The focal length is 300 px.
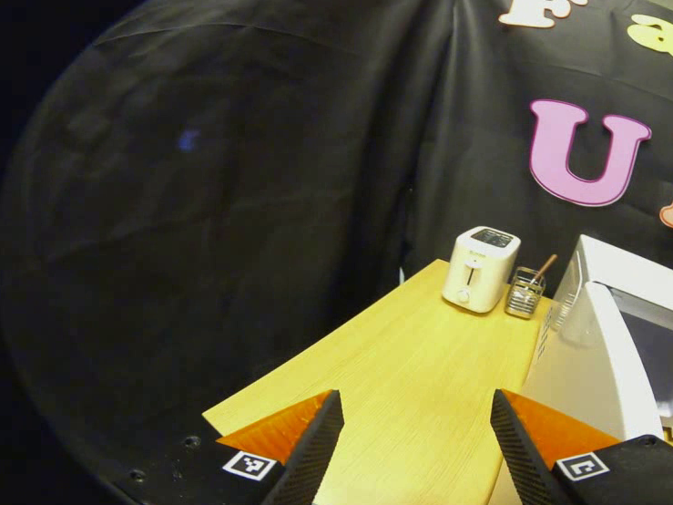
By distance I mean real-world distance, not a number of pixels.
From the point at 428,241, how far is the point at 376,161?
318 millimetres

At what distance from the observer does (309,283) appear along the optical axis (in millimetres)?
591

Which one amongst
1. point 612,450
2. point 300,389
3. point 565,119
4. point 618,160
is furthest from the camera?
point 565,119

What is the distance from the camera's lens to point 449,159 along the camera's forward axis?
29.15 inches

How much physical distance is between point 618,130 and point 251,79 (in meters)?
0.80

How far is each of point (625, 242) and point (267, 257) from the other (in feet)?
2.68

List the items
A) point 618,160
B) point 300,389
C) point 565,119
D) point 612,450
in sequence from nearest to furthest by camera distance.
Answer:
point 612,450
point 300,389
point 618,160
point 565,119

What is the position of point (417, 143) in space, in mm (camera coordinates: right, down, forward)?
(212, -356, 755)

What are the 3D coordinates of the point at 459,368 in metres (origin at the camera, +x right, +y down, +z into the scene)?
(0.185, 0.211, 0.395)

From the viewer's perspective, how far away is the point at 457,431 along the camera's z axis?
0.28 metres

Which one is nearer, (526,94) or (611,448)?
(611,448)

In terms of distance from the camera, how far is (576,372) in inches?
6.69

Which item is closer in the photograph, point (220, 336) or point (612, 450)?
point (612, 450)

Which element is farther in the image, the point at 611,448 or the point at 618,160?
the point at 618,160

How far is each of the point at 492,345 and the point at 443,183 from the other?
0.53 metres

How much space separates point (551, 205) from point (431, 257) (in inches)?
15.65

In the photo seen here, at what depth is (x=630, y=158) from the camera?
384 mm

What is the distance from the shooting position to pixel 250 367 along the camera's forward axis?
0.53m

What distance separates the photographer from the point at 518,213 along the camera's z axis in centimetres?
65.9

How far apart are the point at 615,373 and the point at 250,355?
1.857 ft

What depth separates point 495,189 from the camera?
68.4 centimetres

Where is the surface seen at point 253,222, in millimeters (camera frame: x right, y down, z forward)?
(-142, -56, 476)

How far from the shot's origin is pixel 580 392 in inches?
5.68
